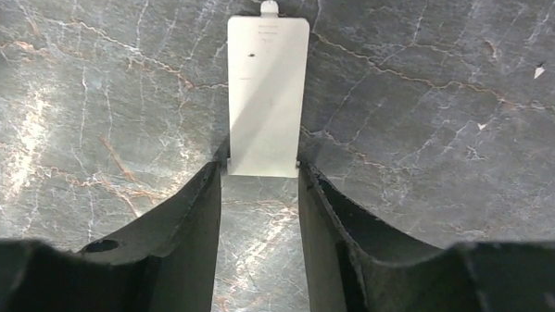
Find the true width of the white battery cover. about 25 millimetres
